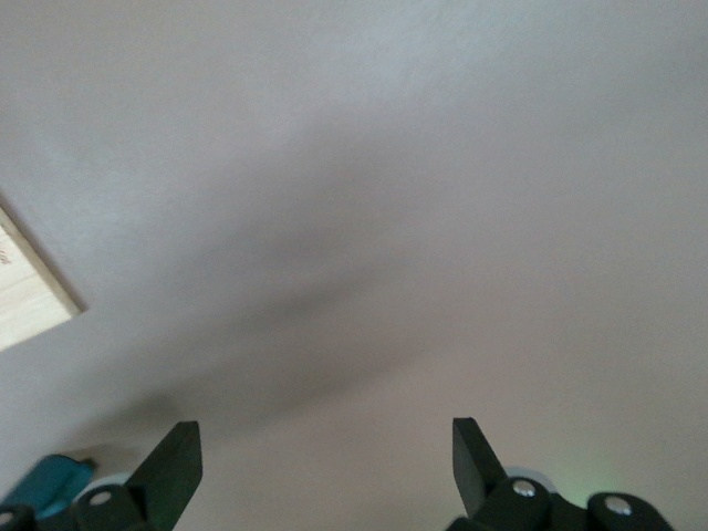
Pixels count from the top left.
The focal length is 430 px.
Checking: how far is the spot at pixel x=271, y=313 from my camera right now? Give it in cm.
Roughly 49.7 centimeters.

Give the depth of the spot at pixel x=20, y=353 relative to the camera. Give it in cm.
Roughly 52.9 centimeters.

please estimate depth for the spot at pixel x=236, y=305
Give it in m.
Roughly 0.495 meters.

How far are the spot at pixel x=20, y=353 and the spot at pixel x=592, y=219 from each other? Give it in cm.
Roughly 68.8 centimeters.

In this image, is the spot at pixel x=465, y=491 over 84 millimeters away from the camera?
Yes.

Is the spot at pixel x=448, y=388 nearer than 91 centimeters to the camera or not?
Yes.

